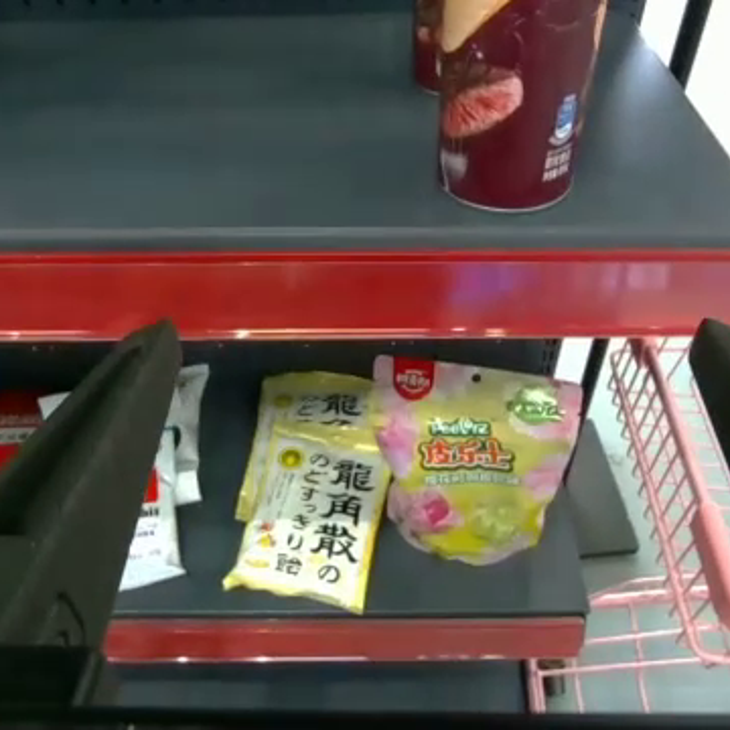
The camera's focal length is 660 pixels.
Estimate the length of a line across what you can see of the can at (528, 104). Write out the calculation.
Actual size ≈ 6.1 cm
Edge pixels: (441, 103), (585, 106)
Size in the image = √((585 - 441)² + (106 - 103)²) = 144 px
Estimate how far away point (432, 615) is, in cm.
60.9
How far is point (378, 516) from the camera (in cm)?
65.4
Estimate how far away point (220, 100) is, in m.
0.401
